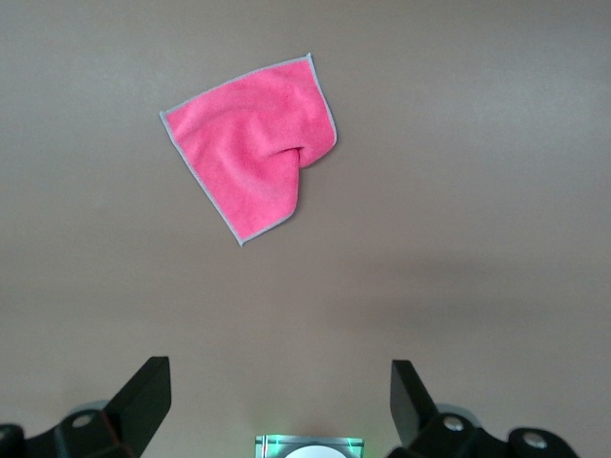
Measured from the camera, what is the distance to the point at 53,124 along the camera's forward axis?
21.85 inches

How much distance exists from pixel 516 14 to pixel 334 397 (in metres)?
0.665

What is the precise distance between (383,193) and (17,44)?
1.874ft

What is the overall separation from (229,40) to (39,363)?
60.2cm

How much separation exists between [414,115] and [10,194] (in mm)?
625

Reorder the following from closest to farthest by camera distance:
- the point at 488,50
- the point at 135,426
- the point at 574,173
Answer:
the point at 135,426
the point at 488,50
the point at 574,173

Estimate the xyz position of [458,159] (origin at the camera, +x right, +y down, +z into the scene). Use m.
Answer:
(0.236, -0.107, 0.577)

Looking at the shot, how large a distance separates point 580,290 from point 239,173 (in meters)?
0.593

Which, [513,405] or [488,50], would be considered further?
[513,405]

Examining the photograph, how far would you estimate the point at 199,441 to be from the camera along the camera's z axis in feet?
2.166

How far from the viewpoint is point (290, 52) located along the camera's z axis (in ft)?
1.789

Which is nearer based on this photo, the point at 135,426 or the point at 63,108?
the point at 135,426

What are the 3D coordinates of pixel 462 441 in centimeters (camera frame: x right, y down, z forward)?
(4.1, 5.5, 9.6)

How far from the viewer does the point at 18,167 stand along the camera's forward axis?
1.852 ft

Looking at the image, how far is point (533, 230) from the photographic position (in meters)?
0.600

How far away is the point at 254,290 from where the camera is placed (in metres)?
0.608

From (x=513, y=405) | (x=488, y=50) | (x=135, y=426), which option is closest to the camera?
(x=135, y=426)

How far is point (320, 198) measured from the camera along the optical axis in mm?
584

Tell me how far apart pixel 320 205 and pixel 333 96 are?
0.163m

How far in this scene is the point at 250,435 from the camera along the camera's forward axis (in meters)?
0.659

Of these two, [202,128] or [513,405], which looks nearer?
[202,128]

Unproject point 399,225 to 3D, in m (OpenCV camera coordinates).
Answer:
(0.148, -0.006, 0.593)

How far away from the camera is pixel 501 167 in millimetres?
580
